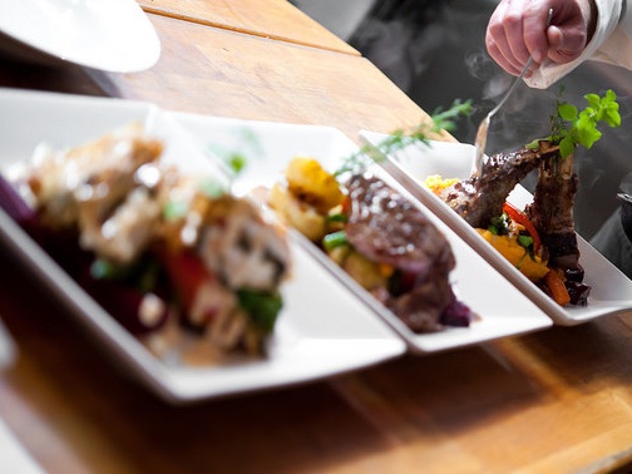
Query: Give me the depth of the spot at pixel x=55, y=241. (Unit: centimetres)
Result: 64.2
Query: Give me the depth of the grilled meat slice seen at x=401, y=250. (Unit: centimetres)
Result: 75.7
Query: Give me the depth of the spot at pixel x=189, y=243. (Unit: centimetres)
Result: 61.9
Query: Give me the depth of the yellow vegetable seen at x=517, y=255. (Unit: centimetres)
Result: 96.5
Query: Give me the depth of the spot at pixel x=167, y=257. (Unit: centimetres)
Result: 62.5
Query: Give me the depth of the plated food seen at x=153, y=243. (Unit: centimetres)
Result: 63.0
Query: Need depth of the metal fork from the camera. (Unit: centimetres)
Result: 101.8
